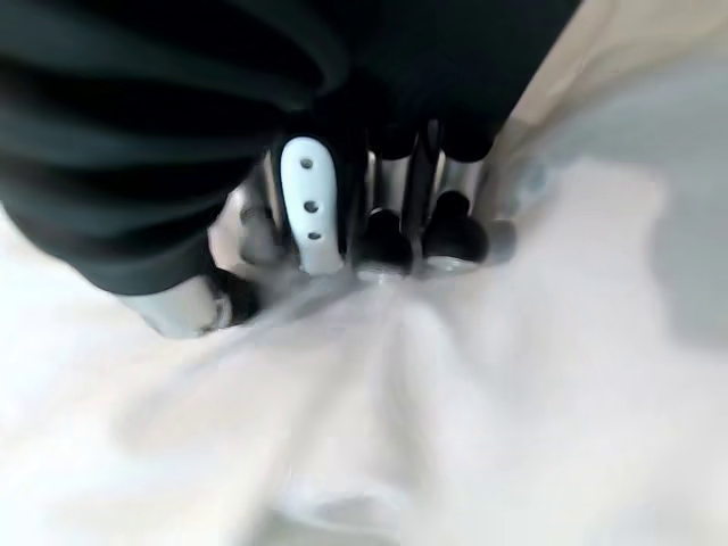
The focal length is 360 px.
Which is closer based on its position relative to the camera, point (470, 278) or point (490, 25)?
point (490, 25)

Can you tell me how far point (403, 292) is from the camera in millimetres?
144

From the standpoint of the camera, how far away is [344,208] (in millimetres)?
96

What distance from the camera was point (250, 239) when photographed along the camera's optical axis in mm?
108

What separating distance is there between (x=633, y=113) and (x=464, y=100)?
102 millimetres

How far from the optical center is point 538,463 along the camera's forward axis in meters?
0.123

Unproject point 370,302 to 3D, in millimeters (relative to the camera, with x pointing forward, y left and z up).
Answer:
(146, -10, -5)

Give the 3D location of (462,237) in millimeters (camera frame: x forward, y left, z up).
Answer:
(102, -33, 15)

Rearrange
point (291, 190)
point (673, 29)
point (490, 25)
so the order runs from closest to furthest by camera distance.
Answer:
point (490, 25) < point (291, 190) < point (673, 29)

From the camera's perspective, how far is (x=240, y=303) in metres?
0.120

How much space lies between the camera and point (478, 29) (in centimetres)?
6.4

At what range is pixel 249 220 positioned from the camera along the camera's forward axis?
0.106 metres

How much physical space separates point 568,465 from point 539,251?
76mm

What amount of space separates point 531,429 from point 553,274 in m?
0.057

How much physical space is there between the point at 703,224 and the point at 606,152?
42mm

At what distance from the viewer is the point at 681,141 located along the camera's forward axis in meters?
0.133

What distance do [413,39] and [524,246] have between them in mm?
98

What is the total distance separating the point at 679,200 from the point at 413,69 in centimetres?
12.4

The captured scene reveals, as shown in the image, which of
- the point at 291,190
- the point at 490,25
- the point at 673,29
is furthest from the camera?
the point at 673,29

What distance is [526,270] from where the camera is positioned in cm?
13.8

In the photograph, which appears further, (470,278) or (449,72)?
(470,278)

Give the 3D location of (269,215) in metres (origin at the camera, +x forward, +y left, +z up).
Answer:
(0.107, 0.023, 0.022)

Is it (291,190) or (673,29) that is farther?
(673,29)
